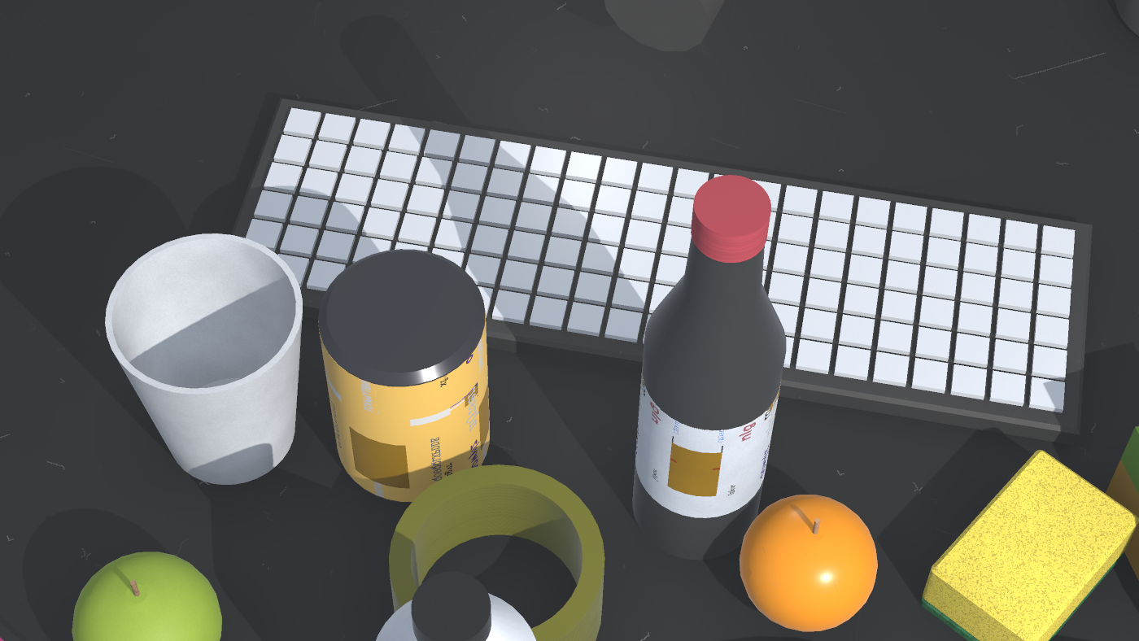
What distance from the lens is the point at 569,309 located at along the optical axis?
3.388ft

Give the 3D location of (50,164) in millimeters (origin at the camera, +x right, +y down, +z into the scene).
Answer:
(-276, -83, 1099)

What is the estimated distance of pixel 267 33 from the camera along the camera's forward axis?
115.5 centimetres

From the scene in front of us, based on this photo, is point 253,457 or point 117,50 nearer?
point 253,457

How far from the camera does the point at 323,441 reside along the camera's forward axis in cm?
100.3

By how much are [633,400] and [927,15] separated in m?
0.311

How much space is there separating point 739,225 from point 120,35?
1.626 ft

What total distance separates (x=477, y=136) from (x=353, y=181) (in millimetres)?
72

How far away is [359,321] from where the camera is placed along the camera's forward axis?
0.910 metres

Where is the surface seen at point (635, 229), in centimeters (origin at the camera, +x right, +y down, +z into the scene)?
(3.4, -4.6, 105.8)

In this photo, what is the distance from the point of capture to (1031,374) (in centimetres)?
101.4

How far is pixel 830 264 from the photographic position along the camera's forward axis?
1.047 metres

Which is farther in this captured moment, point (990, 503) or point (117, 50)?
point (117, 50)

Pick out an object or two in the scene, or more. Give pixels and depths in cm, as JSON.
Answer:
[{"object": "sponge", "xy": [1029, 556], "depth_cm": 93.1}, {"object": "can", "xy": [406, 371], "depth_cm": 89.5}]

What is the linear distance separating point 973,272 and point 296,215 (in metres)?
0.346

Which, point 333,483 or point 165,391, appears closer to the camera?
point 165,391

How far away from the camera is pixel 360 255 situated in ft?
3.434

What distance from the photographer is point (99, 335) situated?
1037 millimetres
